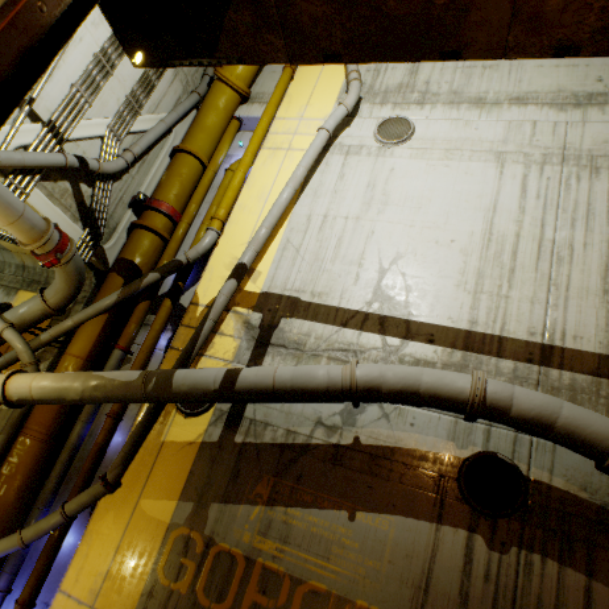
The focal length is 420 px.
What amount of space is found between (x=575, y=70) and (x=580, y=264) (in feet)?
14.9

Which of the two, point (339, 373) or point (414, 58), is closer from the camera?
point (414, 58)

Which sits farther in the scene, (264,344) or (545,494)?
(264,344)

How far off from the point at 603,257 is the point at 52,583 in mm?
10183

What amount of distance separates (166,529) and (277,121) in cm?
864

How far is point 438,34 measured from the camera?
377 centimetres

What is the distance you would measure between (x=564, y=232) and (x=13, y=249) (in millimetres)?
10847

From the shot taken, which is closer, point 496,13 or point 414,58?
point 496,13

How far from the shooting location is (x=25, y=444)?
7043mm

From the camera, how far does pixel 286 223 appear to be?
8.46 meters

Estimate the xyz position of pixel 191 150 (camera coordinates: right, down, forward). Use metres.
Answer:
(-2.59, -3.47, 9.73)

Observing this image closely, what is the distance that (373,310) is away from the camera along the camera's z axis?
713 centimetres

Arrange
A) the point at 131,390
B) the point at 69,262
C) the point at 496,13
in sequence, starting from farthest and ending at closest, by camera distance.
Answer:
the point at 69,262, the point at 131,390, the point at 496,13

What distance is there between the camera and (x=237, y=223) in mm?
8753

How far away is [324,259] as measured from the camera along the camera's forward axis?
7856 mm

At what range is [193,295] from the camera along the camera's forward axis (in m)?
8.11

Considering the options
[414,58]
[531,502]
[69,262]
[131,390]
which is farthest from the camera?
[69,262]

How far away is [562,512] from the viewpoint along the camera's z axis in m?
5.24

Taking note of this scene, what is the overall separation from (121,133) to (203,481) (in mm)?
6961

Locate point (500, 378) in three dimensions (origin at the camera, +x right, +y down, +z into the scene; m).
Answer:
(2.84, 1.10, 6.17)

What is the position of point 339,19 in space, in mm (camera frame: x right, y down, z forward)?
(302, -2529, 3897)

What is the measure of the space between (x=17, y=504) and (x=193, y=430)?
10.6 ft

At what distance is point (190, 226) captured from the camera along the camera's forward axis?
9.35 m
